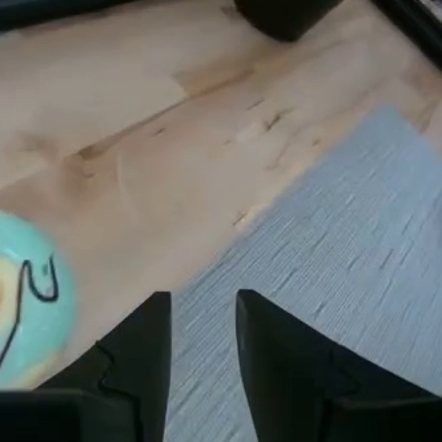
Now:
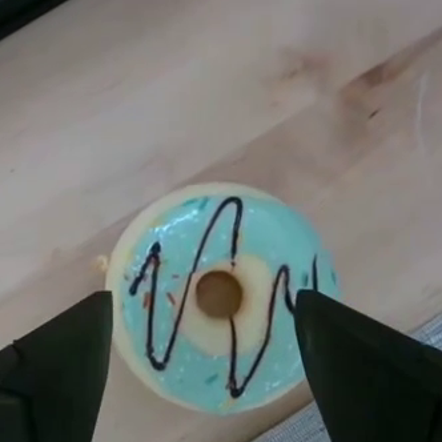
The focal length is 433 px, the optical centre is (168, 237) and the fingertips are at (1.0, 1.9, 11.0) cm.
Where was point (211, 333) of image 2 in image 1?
out of view
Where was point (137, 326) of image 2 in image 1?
out of view
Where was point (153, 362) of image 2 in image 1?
out of view
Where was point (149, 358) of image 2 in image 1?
out of view
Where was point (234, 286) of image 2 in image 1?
out of view
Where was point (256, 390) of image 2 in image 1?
[11, 365]
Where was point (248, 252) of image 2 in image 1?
out of view
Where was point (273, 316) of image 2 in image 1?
[22, 300]
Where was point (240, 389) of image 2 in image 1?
out of view
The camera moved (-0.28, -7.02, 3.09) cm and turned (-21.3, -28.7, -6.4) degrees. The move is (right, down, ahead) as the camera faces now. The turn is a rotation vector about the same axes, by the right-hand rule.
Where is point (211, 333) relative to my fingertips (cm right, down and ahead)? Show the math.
In image 1: out of view, so can't triangulate
Depth by eye ≈ 15.0 cm
Right of the camera = (x - centre x) · depth / focal length = (211 - 168) · 15.0 / 433 = 1.5 cm
Down from the camera = (y - centre y) · depth / focal length = (333 - 237) · 15.0 / 433 = 3.3 cm
Offset = (right, down, depth) - fingertips = (1.5, 3.3, 15.0) - (1.0, 1.9, 11.0) = (0.5, 1.4, 4.0) cm
Would the fingertips close on that exact spot? no
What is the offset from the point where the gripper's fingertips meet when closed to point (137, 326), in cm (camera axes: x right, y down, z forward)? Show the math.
In image 1: out of view, so can't triangulate
Depth by eye ≈ 14.6 cm
Right of the camera = (x - centre x) · depth / focal length = (137 - 168) · 14.6 / 433 = -1.0 cm
Down from the camera = (y - centre y) · depth / focal length = (326 - 237) · 14.6 / 433 = 3.0 cm
Offset = (right, down, depth) - fingertips = (-1.0, 3.0, 14.6) - (1.0, 1.9, 11.0) = (-2.0, 1.1, 3.6) cm
Would the fingertips close on that exact spot? no
